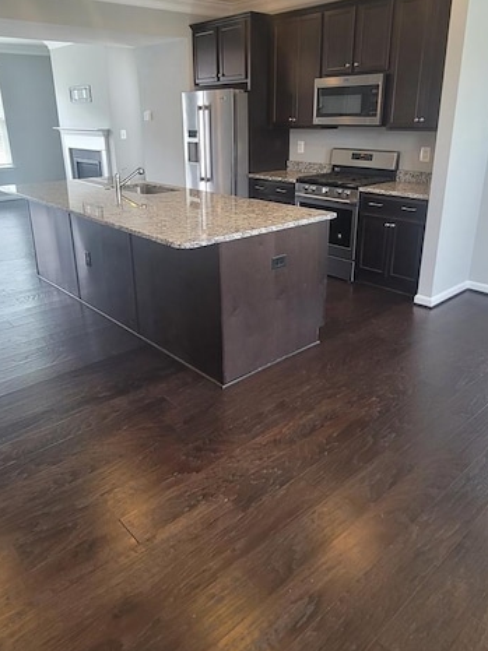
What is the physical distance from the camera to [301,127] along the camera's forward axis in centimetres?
519

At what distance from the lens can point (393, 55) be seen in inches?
158

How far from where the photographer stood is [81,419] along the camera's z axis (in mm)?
2592

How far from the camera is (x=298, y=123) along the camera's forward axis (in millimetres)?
4990

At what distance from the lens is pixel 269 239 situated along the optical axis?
2.84 metres

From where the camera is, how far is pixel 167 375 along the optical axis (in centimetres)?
303

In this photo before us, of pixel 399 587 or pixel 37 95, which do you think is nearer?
pixel 399 587

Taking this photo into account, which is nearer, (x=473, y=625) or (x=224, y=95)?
(x=473, y=625)

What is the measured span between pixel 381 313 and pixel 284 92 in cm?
271

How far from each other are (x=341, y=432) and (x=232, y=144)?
3678 mm

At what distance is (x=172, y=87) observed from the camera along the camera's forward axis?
5.83 m

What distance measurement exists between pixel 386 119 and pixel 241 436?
3.21m

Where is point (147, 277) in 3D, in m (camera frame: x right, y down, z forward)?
(-0.64, -0.33, 3.22)

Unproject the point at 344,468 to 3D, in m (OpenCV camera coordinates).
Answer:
(0.45, 0.63, 2.24)

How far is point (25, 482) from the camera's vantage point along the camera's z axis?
2.16 m

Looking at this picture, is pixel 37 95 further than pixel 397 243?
Yes

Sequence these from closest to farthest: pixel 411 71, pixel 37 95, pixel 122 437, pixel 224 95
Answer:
pixel 122 437
pixel 411 71
pixel 224 95
pixel 37 95

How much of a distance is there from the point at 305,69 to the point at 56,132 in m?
5.88

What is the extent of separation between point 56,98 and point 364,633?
8.87 metres

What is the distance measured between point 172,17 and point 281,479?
16.8 feet

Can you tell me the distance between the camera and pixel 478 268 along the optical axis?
4272mm

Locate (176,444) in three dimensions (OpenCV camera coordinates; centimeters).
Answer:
(-33, 57, 240)

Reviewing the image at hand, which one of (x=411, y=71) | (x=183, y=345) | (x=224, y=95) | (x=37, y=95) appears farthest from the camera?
(x=37, y=95)
